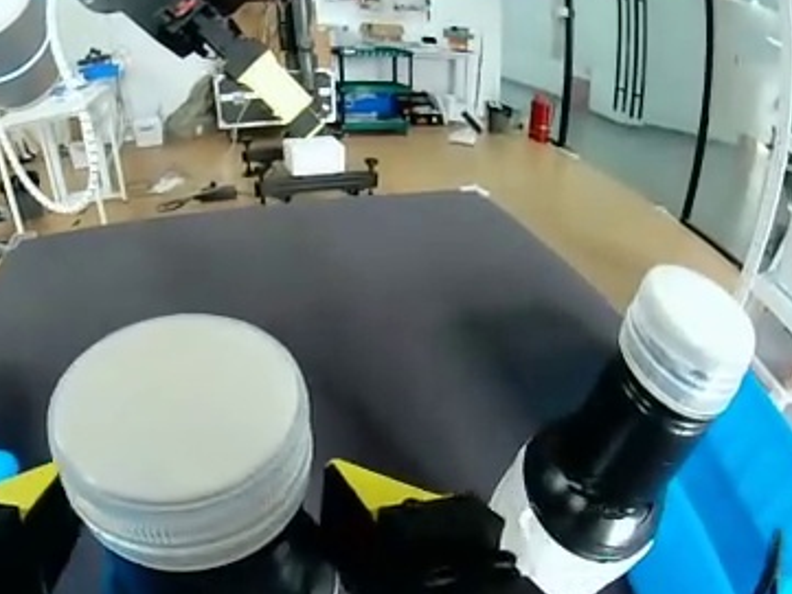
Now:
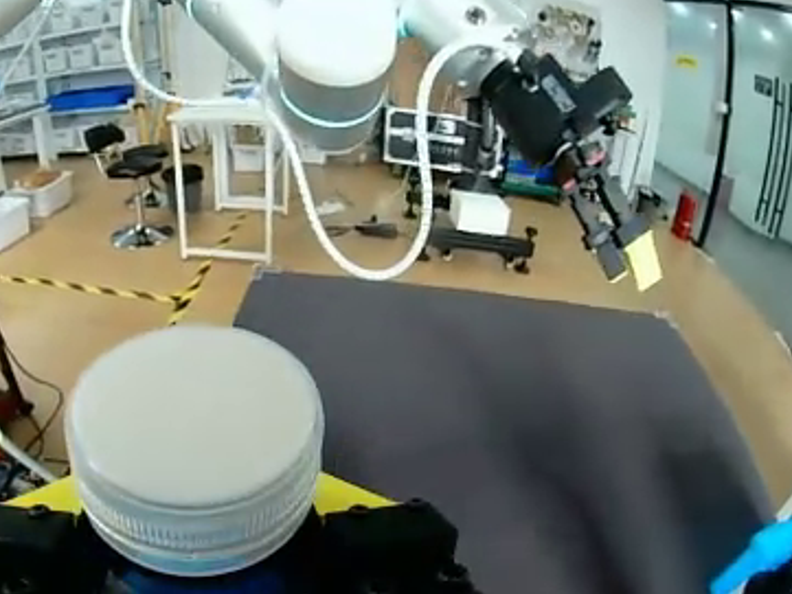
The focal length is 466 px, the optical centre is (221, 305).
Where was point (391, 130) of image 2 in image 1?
[221, 97]
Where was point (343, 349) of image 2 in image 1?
[74, 287]
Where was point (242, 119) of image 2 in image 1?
[60, 114]
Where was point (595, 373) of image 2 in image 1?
[370, 254]
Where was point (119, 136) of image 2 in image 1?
out of view
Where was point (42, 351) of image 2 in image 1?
out of view
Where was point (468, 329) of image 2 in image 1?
[213, 242]
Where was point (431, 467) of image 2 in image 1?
hidden
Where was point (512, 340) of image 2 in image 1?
[265, 242]
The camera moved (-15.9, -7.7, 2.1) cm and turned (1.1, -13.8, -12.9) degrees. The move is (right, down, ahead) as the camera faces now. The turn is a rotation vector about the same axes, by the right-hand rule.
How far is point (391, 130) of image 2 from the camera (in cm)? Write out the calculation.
Match in image 1: (221, 97)
Lens distortion: too large to triangulate
Depth by eye ≈ 314.0 cm
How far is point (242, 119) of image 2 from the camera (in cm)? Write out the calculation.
Match in image 1: (60, 114)
Lens distortion: too large to triangulate
Depth by eye ≈ 183.4 cm
